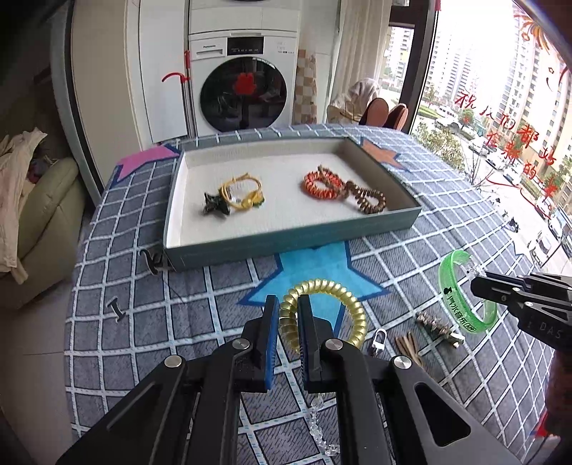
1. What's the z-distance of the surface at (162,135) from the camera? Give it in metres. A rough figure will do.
1.00
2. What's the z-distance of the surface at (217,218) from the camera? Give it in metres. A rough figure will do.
0.24
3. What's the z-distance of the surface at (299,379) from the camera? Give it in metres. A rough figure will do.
0.14
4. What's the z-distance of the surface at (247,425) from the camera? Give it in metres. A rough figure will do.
0.12
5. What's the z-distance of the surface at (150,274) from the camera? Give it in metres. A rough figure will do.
0.19
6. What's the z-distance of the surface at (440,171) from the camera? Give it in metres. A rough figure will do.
0.40
